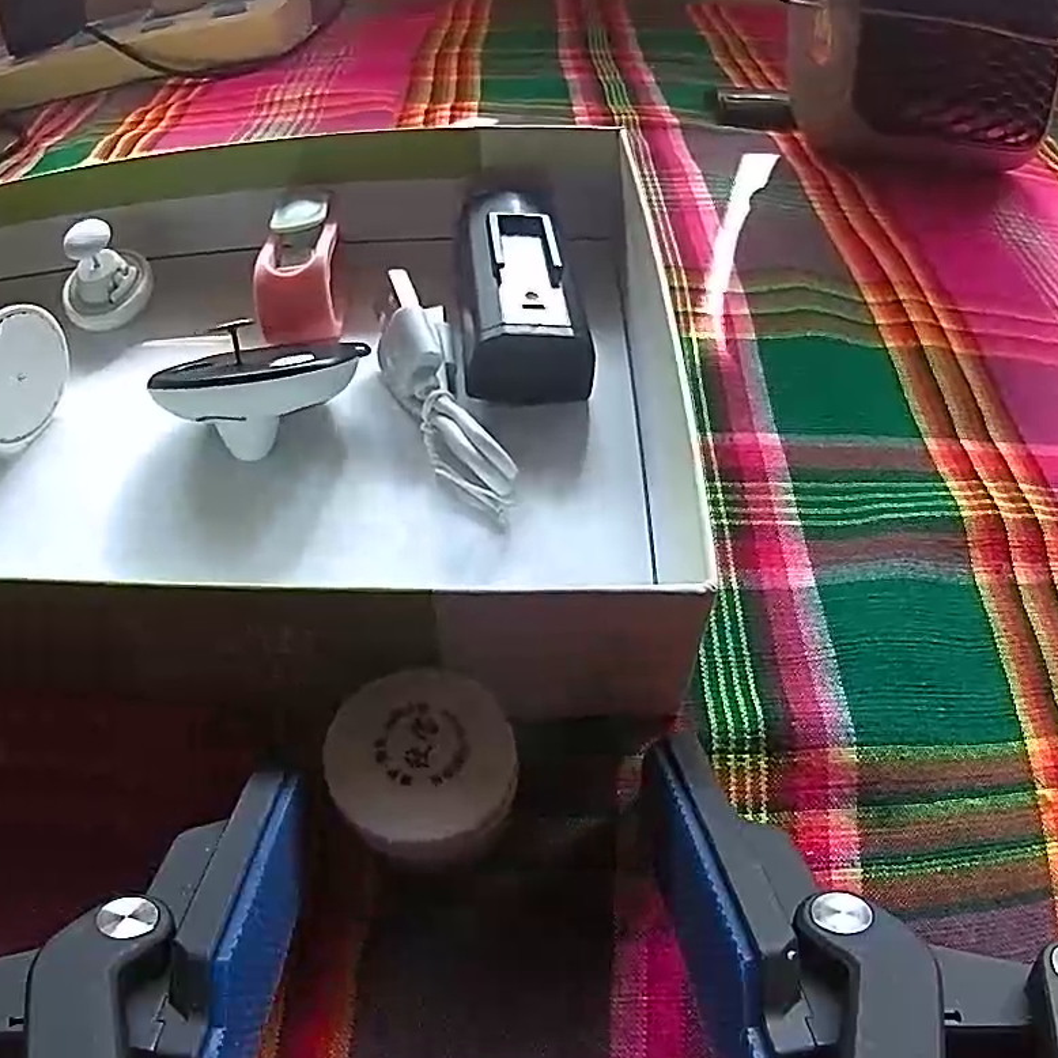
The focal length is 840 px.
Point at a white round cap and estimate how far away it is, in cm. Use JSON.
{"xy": [422, 752], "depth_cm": 11.2}
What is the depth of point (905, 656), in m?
0.14
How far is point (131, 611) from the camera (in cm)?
11.4
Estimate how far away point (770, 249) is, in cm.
22.1
